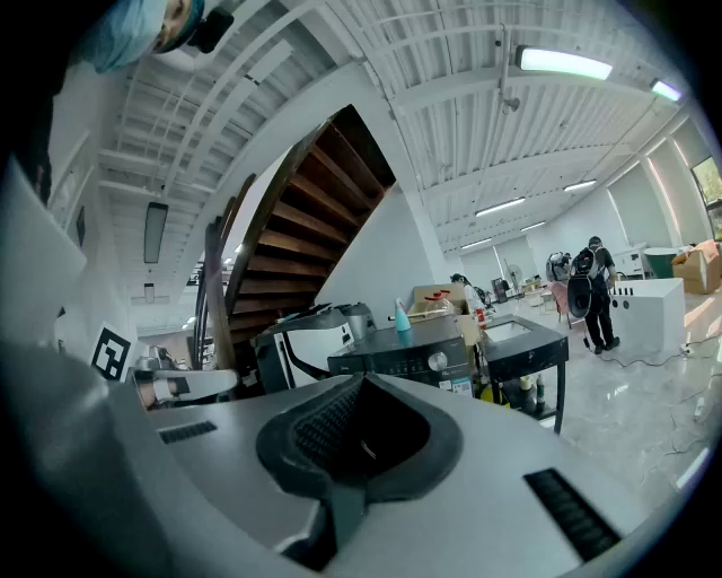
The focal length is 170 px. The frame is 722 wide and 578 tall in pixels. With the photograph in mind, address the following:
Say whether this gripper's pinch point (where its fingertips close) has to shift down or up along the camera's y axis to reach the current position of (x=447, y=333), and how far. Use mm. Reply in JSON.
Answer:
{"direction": "down", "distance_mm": 114}

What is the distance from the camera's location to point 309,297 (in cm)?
255.4

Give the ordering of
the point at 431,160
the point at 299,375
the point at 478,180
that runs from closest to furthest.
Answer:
the point at 299,375
the point at 431,160
the point at 478,180

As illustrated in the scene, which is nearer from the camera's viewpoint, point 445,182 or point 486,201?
point 445,182

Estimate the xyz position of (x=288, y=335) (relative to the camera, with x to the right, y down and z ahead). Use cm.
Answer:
(-47.5, 28.8, 100.6)

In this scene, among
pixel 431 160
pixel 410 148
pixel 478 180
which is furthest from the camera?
pixel 478 180

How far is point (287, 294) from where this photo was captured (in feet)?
7.338

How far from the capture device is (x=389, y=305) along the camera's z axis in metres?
2.113

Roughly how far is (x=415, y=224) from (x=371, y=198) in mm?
674

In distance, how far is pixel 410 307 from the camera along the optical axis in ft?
6.680

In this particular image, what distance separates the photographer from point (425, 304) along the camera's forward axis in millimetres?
1829

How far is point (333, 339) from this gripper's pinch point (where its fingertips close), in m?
1.016

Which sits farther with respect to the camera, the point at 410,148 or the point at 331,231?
the point at 331,231

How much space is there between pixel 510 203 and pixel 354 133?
349.1 centimetres

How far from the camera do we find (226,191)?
3.906ft

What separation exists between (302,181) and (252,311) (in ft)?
4.851

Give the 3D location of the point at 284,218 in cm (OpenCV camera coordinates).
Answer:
(-68.2, -62.5, 133.9)

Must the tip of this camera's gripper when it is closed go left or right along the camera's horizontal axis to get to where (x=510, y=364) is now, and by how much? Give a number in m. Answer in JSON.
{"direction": "right", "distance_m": 0.826}

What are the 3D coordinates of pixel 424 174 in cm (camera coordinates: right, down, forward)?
(89.0, -168.4, 211.5)

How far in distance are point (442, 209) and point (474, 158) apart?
145.4 centimetres

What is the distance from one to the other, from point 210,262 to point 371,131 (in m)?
1.957

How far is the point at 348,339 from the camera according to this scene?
1.220 meters

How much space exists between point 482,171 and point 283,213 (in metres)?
3.020

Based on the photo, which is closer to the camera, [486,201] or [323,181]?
[323,181]

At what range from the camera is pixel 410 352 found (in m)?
0.583

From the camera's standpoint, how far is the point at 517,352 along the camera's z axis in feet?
2.376

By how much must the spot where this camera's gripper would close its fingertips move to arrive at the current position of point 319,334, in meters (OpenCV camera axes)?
(-0.260, 0.219, 0.902)
